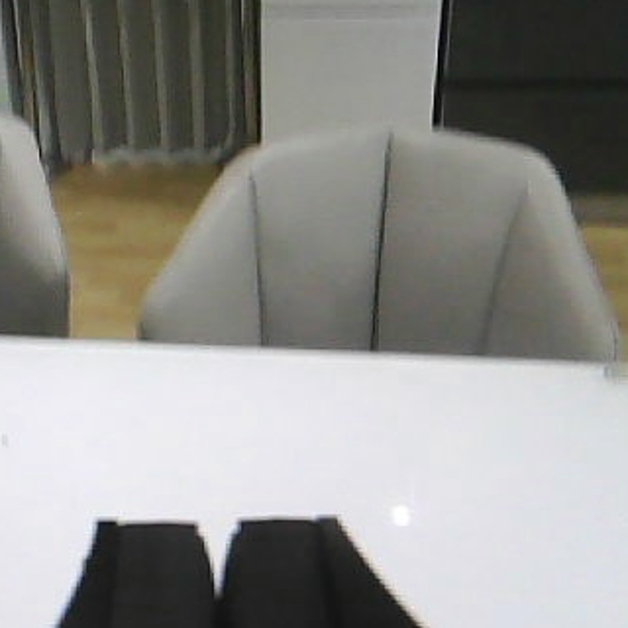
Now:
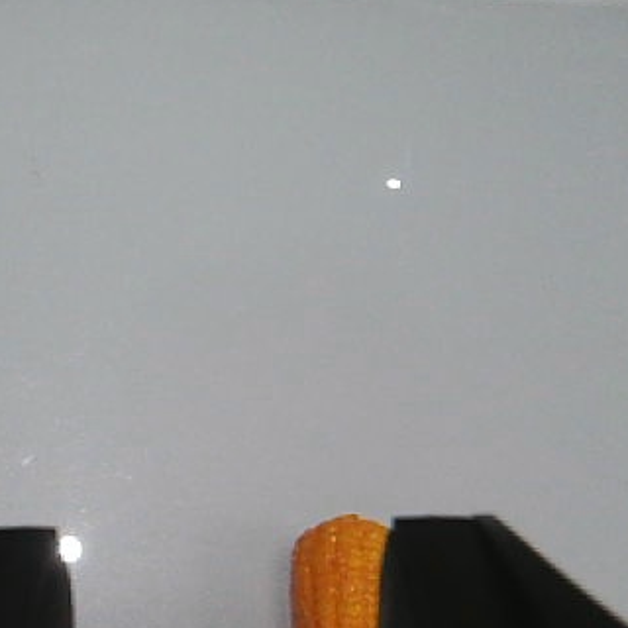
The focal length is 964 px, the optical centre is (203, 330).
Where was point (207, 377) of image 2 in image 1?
out of view
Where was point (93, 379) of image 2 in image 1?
out of view
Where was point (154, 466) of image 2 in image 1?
out of view
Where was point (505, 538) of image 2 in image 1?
on the gripper
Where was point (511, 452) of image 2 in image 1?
out of view
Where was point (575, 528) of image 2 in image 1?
out of view
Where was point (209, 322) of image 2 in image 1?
out of view
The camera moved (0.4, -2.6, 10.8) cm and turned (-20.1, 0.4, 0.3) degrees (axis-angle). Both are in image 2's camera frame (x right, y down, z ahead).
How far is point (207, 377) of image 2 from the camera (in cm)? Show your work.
In image 1: out of view, so can't triangulate
Estimated depth ≈ 48.1 cm
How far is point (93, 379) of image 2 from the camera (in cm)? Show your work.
In image 1: out of view, so can't triangulate
Estimated depth ≈ 48.2 cm
